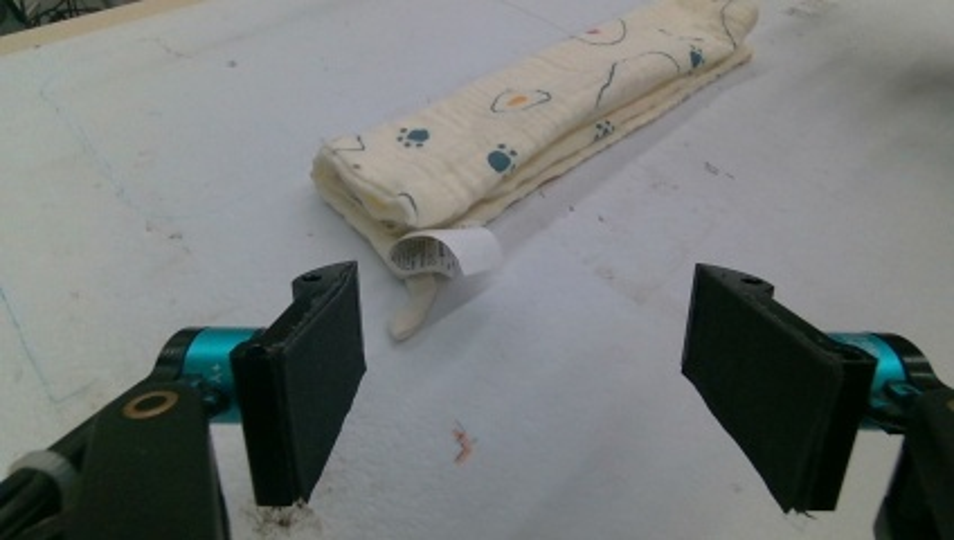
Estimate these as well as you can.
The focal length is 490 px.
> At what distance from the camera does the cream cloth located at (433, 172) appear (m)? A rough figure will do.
Maybe 0.20 m.
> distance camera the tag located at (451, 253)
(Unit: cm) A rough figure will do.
About 18 cm from the camera.
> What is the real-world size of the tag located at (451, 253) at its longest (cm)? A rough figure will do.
Best guess, 4 cm.
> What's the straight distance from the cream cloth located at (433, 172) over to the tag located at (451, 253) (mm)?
Somewhere around 38 mm.
